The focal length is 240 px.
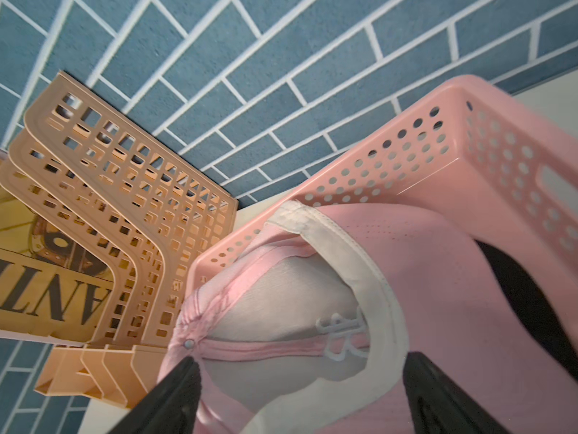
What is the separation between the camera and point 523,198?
0.18m

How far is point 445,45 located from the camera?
24.0cm

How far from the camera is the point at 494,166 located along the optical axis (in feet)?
0.67

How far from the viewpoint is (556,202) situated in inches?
6.10

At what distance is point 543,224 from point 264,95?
0.978ft

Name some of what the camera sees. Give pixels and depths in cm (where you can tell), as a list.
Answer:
- pink perforated basket [471, 150]: 23.1 cm
- pink baseball cap [320, 300]

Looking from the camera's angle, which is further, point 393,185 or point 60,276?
point 60,276

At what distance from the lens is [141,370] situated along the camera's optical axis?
0.947 feet

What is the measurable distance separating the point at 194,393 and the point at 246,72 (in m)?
0.30

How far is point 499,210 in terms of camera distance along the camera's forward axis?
207mm

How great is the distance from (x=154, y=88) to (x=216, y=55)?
0.10 metres

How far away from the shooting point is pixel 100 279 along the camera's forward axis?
42.0 cm

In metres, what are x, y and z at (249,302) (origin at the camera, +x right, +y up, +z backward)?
(-0.031, -0.064, -0.192)

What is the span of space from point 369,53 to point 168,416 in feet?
1.01

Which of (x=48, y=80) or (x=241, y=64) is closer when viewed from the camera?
(x=241, y=64)

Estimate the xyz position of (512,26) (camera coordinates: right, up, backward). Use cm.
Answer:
(20.4, 16.1, -22.1)

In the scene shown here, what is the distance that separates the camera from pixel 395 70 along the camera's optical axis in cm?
26.6

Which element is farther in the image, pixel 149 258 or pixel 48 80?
pixel 149 258
